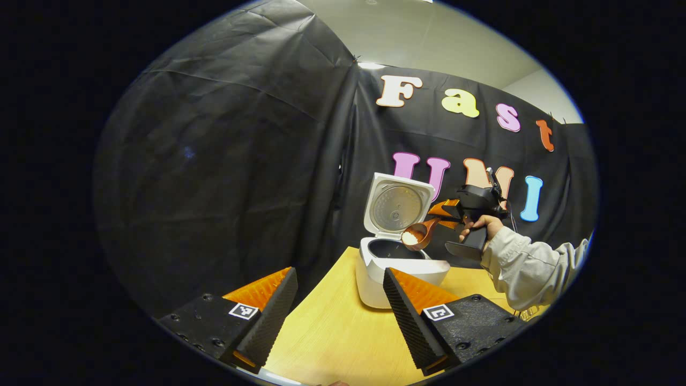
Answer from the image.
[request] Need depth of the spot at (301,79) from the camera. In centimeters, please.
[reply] 44.2 cm
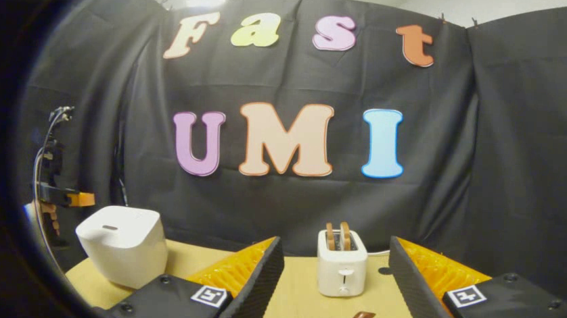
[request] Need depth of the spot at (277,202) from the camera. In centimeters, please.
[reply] 84.3 cm
